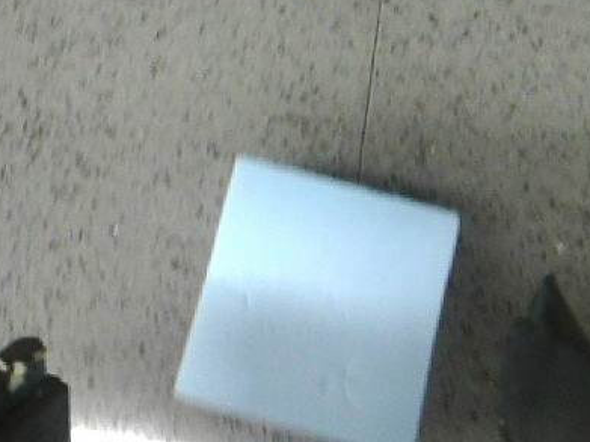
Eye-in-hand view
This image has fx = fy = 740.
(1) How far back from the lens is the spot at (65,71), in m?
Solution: 0.257
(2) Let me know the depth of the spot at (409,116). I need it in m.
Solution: 0.256
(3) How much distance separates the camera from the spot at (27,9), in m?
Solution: 0.261
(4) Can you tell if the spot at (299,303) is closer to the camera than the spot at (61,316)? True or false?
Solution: true
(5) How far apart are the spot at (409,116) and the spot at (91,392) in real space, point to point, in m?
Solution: 0.140
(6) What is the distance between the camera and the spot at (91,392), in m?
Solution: 0.241
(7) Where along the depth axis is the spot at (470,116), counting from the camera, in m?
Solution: 0.256
